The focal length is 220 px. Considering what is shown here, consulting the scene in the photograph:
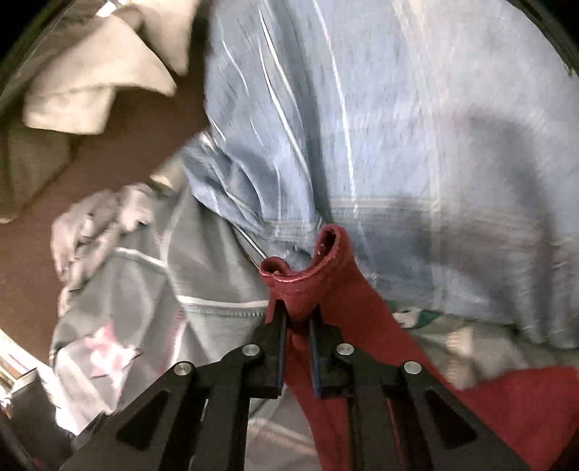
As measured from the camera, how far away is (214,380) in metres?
0.063

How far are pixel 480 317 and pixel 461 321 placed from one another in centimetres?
1.8

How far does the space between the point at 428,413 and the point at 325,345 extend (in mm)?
50

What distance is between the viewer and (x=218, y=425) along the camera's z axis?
44 mm

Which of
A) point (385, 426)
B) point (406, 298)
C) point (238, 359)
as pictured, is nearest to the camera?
point (385, 426)

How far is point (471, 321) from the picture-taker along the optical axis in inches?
5.25

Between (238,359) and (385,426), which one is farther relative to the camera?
(238,359)

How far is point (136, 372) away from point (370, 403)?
238 mm

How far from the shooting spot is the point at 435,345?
13.7 centimetres

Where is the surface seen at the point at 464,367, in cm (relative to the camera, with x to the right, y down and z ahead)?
(12.8, 9.3, 11.2)

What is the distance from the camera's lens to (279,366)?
74 mm

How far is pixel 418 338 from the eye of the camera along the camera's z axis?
0.487 ft

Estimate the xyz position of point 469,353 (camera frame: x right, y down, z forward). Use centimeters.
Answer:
(13.5, 8.4, 11.7)

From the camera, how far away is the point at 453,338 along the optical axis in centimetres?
13.2

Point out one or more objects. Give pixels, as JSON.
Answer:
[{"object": "red cloth", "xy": [507, 398]}]

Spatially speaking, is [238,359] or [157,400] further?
[238,359]

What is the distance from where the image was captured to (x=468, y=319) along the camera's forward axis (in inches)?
5.36

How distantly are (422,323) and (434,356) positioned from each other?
1.24 inches
